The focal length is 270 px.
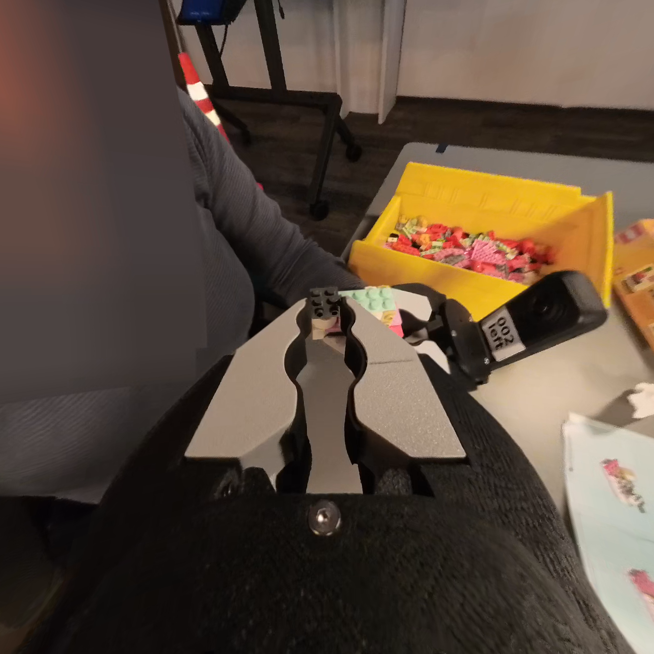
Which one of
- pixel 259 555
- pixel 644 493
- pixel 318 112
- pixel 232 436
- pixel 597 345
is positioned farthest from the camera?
pixel 318 112

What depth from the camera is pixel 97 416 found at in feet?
0.748

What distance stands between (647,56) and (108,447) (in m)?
3.283

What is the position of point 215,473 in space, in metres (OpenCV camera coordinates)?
(-0.025, 0.033, 0.061)

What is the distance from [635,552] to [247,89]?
7.213ft

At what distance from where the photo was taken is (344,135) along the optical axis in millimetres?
1764

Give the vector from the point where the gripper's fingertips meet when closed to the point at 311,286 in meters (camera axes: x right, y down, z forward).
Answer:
(-0.021, -0.044, 0.236)

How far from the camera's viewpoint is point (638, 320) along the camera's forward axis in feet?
1.173

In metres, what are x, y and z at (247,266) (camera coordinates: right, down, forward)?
(-0.118, -0.090, 0.408)

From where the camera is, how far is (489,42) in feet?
6.444

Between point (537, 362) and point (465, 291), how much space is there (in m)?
0.134

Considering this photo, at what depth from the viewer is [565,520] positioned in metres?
0.267

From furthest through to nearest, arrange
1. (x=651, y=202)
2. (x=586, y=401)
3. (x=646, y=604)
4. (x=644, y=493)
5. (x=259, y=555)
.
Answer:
(x=651, y=202), (x=586, y=401), (x=644, y=493), (x=646, y=604), (x=259, y=555)

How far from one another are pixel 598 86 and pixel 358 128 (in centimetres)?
168.9

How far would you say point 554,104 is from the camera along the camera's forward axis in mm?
2090

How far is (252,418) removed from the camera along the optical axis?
0.073 metres

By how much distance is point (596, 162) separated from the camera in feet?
1.867

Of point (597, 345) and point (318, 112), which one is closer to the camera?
point (597, 345)

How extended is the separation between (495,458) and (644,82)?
3224 millimetres

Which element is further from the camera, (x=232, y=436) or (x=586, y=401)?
(x=586, y=401)

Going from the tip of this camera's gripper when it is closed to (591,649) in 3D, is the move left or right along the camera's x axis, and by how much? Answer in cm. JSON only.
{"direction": "right", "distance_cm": 3.7}

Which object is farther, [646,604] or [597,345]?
[597,345]

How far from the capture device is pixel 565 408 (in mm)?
322

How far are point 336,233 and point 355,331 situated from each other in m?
1.545

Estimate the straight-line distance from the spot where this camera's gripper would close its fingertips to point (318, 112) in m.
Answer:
3.013

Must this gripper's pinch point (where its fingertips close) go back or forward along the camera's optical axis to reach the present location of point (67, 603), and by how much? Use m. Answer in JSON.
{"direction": "back", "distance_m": 0.110}

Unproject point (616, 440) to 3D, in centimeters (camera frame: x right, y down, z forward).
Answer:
(31.5, 12.4, 29.8)
